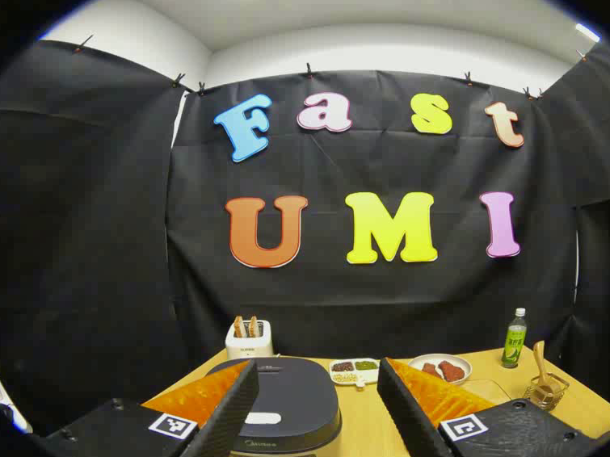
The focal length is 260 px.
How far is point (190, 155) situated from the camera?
41.48 inches

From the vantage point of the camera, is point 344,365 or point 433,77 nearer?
point 344,365

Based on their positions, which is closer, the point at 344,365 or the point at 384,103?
the point at 344,365

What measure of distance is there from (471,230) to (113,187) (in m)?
1.414

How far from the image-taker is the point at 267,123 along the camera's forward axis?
1.062 metres

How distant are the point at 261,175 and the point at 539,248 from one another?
126.1cm

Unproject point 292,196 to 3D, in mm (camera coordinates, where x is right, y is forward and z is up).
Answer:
(-49, 1007, 143)

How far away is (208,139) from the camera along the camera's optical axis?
1079 millimetres

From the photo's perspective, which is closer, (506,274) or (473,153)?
(506,274)

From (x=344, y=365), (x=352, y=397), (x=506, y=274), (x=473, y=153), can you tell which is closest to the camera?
(x=352, y=397)

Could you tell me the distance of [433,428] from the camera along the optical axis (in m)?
0.056

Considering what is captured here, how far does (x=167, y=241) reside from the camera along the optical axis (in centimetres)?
98.2

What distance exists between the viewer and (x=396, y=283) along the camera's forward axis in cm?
90.3

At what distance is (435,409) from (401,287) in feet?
2.943

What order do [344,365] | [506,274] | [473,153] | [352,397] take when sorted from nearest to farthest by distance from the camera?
[352,397] → [344,365] → [506,274] → [473,153]

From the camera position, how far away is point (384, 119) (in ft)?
3.280

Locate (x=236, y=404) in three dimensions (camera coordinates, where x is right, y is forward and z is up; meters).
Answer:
(-0.036, 0.092, -0.093)

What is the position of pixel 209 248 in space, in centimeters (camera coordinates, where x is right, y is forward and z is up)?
(-38.1, 97.6, -8.3)

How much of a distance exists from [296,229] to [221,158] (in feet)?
1.632

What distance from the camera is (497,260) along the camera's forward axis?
833 mm

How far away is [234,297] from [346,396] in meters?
0.591

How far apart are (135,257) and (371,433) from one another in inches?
38.93

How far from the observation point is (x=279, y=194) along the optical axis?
3.335 feet
